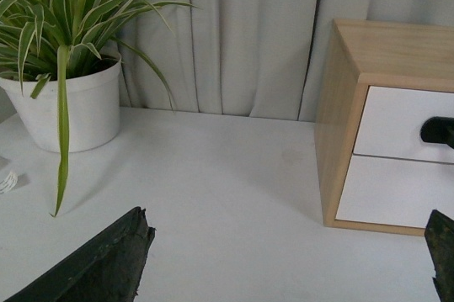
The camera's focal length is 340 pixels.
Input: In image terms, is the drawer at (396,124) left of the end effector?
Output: no
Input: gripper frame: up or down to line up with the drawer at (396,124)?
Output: Move the gripper down.
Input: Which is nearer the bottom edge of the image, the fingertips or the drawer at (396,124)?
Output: The fingertips are closer to the bottom edge than the drawer at (396,124).
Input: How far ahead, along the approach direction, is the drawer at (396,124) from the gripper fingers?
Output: 0.235 meters ahead.
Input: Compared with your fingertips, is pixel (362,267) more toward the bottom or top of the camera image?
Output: Pixel (362,267) is closer to the bottom edge than the fingertips.
